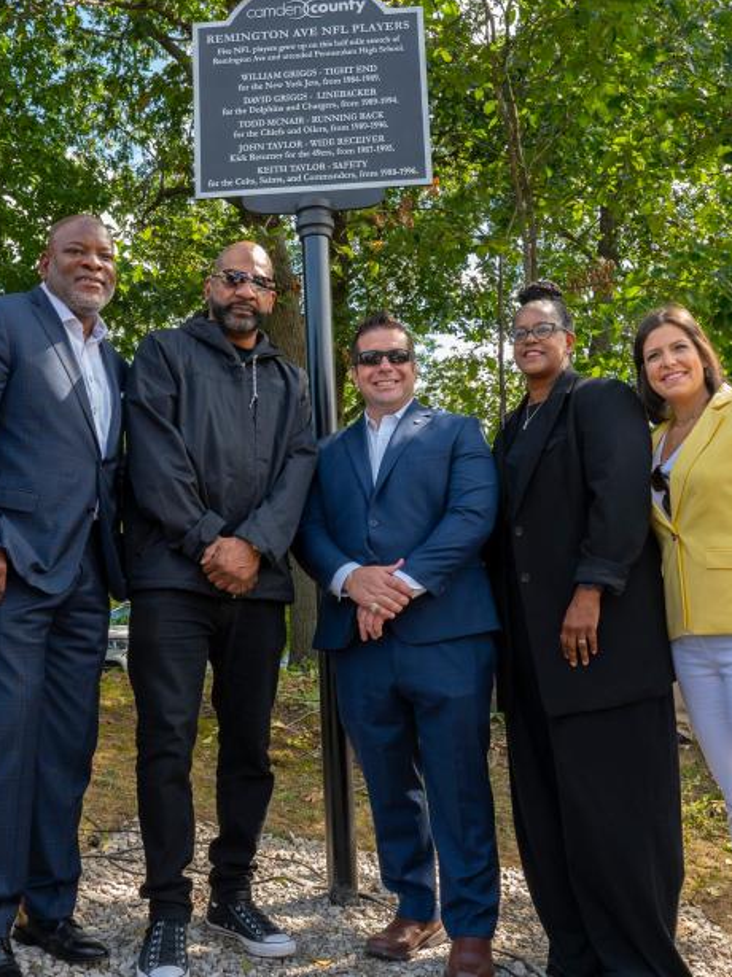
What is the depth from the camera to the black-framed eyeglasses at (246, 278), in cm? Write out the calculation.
Edges: (211, 275), (275, 284)
Physical size parallel to the image plane ≈ 23.8 cm
Size in pixels = √((275 - 211)² + (284 - 275)²) = 65 px
Focal length ≈ 1100 px
Distance from the camera = focal length × physical size / size in pixels = 1100 × 23.8 / 65 = 402.8 cm
